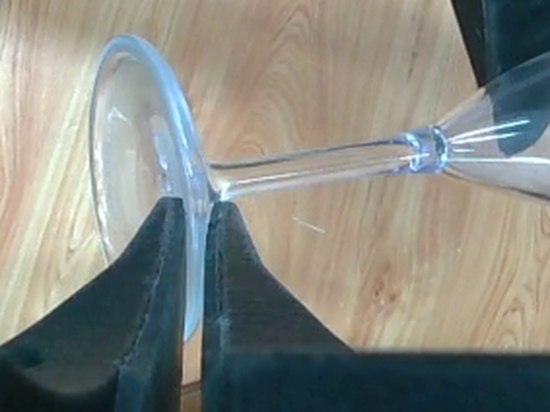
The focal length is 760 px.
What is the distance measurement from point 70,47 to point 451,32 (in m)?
0.247

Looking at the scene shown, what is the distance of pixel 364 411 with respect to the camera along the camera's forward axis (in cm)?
3.4

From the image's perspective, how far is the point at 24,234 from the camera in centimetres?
40.0

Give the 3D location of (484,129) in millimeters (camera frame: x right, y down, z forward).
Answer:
(58, -22, 213)

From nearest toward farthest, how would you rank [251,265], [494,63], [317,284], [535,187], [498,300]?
[251,265] < [535,187] < [494,63] < [317,284] < [498,300]

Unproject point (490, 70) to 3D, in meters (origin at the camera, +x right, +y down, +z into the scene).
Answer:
(0.070, -0.044, 0.245)

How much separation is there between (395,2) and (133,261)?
40.5 centimetres

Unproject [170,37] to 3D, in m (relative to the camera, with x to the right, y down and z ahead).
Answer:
(-0.060, -0.097, 0.425)

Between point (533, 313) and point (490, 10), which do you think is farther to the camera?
point (533, 313)

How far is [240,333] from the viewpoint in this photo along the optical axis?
0.281ft

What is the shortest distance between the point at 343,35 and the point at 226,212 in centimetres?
34.8

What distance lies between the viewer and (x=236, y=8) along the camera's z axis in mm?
440

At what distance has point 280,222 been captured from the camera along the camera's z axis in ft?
1.492

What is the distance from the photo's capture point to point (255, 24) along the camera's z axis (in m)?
0.444

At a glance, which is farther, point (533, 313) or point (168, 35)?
point (533, 313)

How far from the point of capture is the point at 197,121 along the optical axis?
43.3 centimetres

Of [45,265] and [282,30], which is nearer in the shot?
[45,265]

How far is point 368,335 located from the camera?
479 mm

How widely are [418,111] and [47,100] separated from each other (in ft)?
0.761

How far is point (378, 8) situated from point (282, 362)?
0.463 metres

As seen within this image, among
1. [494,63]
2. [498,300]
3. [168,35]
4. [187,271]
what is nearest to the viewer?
[187,271]

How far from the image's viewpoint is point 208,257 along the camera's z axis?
0.114 metres

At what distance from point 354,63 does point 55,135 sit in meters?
0.188
